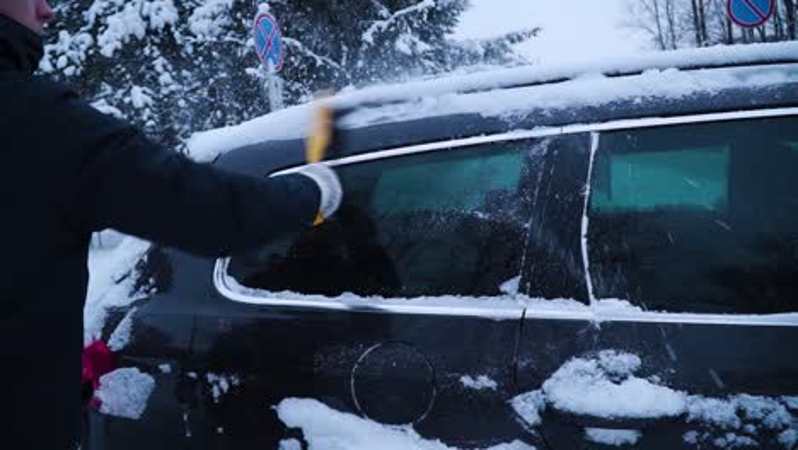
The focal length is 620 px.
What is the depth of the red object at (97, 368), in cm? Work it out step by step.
Edges: (99, 339), (97, 406)
Actual size ≈ 19.6 cm
Apparent size = √((99 − 97)² + (406 − 339)²) = 67 px
Depth = focal length × actual size / apparent size = 620 × 19.6 / 67 = 181.4 cm
